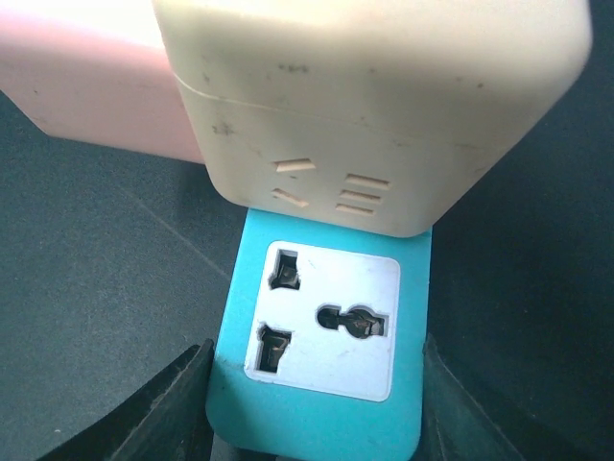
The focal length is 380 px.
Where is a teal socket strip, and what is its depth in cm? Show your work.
Pixel: (251, 252)
Edges: (220, 328), (422, 351)
Span in pixels = √((422 − 220)² + (351 − 328)²) = 203 px
Physical span ≈ 4.7 cm
Distance from the camera = focal length × physical span ÷ span in pixels = 380 × 4.7 ÷ 203 = 8.8 cm
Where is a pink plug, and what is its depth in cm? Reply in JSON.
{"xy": [86, 96], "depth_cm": 7.9}
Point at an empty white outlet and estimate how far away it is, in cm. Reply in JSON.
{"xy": [326, 317], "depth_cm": 9.0}
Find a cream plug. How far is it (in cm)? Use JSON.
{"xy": [374, 106], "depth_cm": 5.2}
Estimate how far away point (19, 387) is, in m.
0.109
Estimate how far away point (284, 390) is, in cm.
8.2
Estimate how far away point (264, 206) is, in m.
0.091
